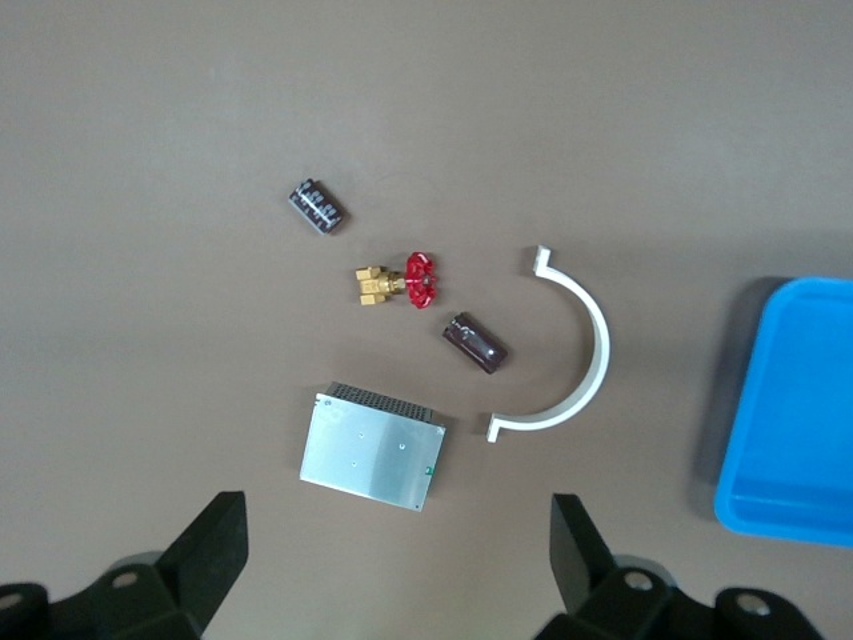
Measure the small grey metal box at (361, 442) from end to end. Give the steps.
Physical size ≈ 12.9 cm
Endpoints: (309, 428), (435, 462)
Apparent size = √((435 − 309)² + (462 − 428)²) = 131 px
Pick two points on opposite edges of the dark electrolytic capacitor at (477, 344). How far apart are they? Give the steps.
Physical size ≈ 6.1 cm
Endpoints: (452, 322), (500, 364)
Apparent size = √((500 − 452)² + (364 − 322)²) = 64 px
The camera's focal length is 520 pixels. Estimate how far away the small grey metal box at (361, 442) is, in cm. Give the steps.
Depth = focal length × physical size ÷ apparent size = 520 × 12.9 ÷ 131 = 51.2 cm
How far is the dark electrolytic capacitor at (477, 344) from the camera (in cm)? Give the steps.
Depth = focal length × physical size ÷ apparent size = 520 × 6.1 ÷ 64 = 49.6 cm
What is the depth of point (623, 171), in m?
0.470
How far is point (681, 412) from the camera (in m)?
0.522
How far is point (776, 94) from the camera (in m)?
0.447
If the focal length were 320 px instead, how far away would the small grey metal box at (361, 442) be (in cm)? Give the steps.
Depth = focal length × physical size ÷ apparent size = 320 × 12.9 ÷ 131 = 31.5 cm
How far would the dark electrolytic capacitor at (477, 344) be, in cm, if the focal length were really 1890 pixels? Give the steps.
Depth = focal length × physical size ÷ apparent size = 1890 × 6.1 ÷ 64 = 180.1 cm
